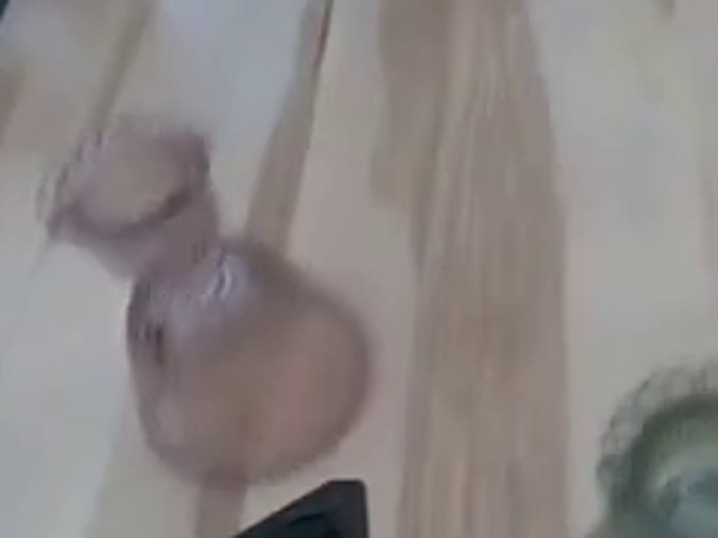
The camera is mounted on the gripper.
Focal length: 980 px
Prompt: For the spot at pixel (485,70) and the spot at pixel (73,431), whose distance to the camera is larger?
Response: spot at pixel (485,70)

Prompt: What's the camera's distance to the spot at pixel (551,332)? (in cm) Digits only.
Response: 28.2

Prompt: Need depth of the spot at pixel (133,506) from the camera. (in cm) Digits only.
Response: 28.2

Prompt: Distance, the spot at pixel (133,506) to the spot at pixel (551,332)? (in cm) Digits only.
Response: 12.7

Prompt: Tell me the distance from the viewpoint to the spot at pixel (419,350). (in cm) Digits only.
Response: 29.0

